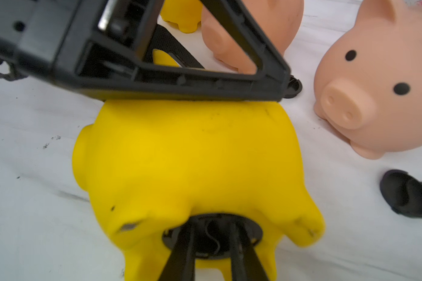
Is the pink pig at (400, 79) positioned less than 7 centimeters from the arm's fingertips? Answer yes or no.
No
